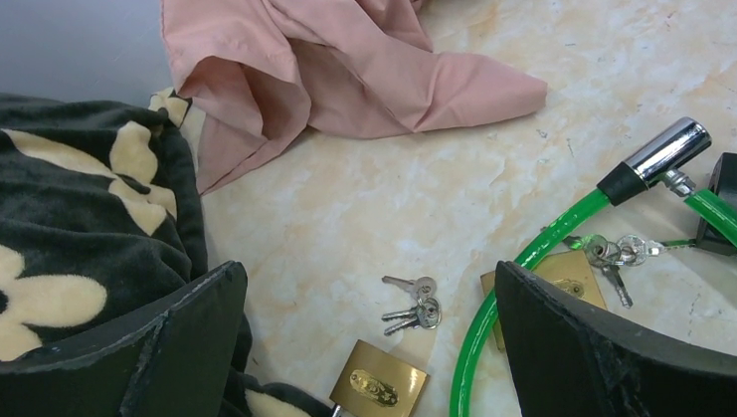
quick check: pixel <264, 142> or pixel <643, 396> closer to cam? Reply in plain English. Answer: Pixel <643, 396> sits closer.
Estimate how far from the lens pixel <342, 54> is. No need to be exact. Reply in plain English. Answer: I'd estimate 32 centimeters.
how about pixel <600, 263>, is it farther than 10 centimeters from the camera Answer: Yes.
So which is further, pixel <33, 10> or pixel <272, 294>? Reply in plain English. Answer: Pixel <33, 10>, by depth.
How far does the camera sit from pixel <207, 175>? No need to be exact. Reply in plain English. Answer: The depth is 47 centimeters.
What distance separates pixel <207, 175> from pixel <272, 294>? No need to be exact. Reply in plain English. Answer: Looks like 17 centimeters.
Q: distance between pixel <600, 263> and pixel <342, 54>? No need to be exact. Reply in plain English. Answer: Best guess: 23 centimeters.
